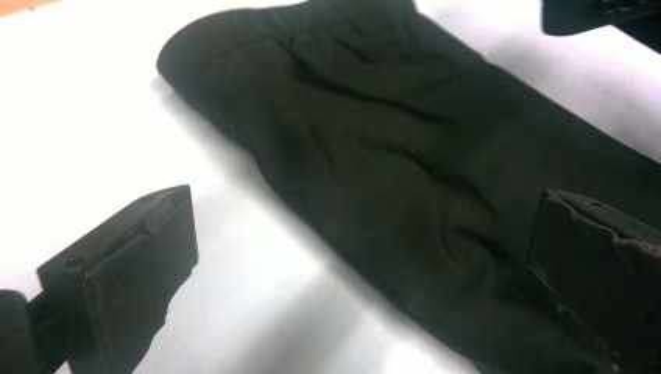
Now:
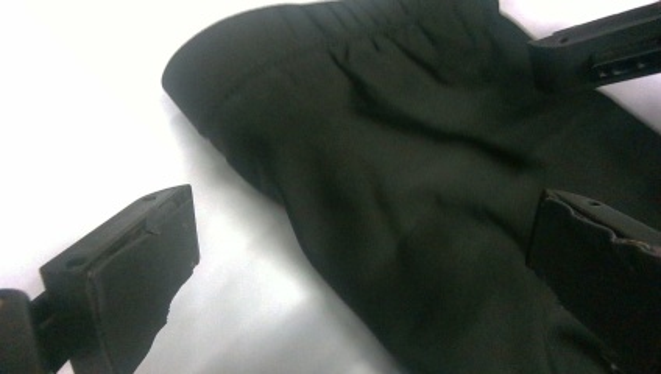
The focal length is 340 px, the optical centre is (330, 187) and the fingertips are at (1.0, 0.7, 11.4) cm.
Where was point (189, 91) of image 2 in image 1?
[175, 71]
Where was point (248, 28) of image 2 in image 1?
[218, 24]
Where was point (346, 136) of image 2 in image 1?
[295, 100]
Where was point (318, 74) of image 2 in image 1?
[270, 55]
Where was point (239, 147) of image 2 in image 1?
[214, 107]
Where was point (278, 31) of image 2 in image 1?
[240, 26]
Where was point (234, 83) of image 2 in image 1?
[208, 61]
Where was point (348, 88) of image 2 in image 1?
[293, 65]
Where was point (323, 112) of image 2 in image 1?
[276, 82]
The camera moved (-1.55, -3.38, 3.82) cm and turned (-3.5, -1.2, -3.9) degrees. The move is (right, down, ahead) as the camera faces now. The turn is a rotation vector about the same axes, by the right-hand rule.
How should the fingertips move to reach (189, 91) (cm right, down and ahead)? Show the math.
Same point in image 1: (175, 71)
Lens distortion: small
With the camera's turn undone = (175, 71) rotated by (3.5, 1.2, 3.9) degrees = (189, 38)
Parallax in y = 38 - 91 = -53 px
Pixels from centre = 38 - 187 = -149 px
Depth = (focal length * move down - pixels from centre * move ahead) / parallax = (340 * (-3.38) - (-149) * 3.82) / (-53) = (-1149.2 - (-569.18)) / (-53) = -580.02 / (-53) = 10.9 cm
Right of the camera = (x - centre x) * depth / focal length = (189 - 330) * 10.9 / 340 = -4.5 cm
Down from the camera = (y - centre y) * depth / focal length = (91 - 187) * 10.9 / 340 = -3.1 cm
From the fingertips = (right, down, depth) - fingertips = (-4.5, -3.1, 10.9) - (1.0, 0.7, 11.4) = (-5.5, -3.8, -0.5) cm
Between the fingers? no
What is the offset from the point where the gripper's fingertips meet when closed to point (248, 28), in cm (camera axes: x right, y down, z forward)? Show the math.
Same point in image 1: (218, 24)
Lens distortion: small
With the camera's turn undone = (218, 24) rotated by (3.5, 1.2, 3.9) degrees = (235, -8)
Parallax in y = -8 - 28 = -36 px
Pixels from centre = -8 - 187 = -195 px
Depth = (focal length * move down - pixels from centre * move ahead) / parallax = (340 * (-3.38) - (-195) * 3.82) / (-36) = (-1149.2 - (-744.9)) / (-36) = -404.3 / (-36) = 11.2 cm
Right of the camera = (x - centre x) * depth / focal length = (248 - 330) * 11.2 / 340 = -2.7 cm
Down from the camera = (y - centre y) * depth / focal length = (28 - 187) * 11.2 / 340 = -5.2 cm
From the fingertips = (right, down, depth) - fingertips = (-2.7, -5.2, 11.2) - (1.0, 0.7, 11.4) = (-3.7, -5.9, -0.2) cm
Between the fingers? no
